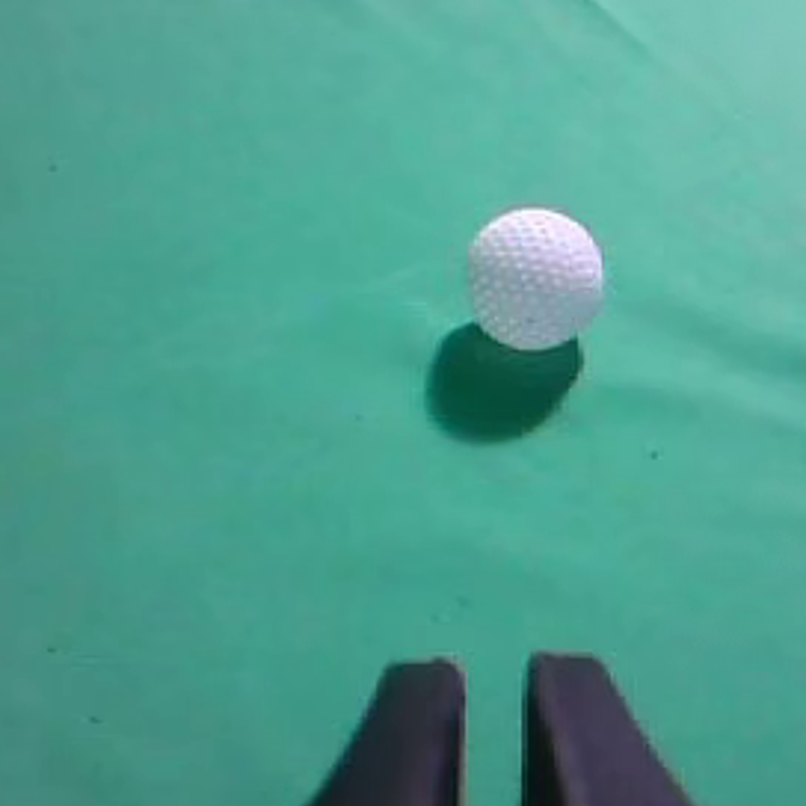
What's the depth to the white dimpled ball?
39.2 cm.

Estimate the white dimpled ball's real width, not how big it looks in the image.
3.7 cm.

